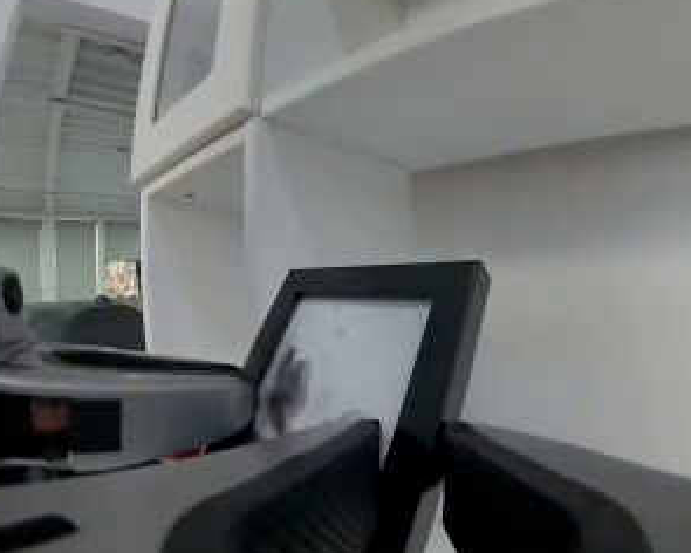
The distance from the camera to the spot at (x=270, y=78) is 27.8 cm.
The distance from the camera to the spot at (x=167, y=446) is 11.7 cm.
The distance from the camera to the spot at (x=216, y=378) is 13.8 cm.
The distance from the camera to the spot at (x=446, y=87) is 22.2 cm.
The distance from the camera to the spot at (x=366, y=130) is 30.5 cm.
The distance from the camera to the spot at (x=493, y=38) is 16.1 cm.
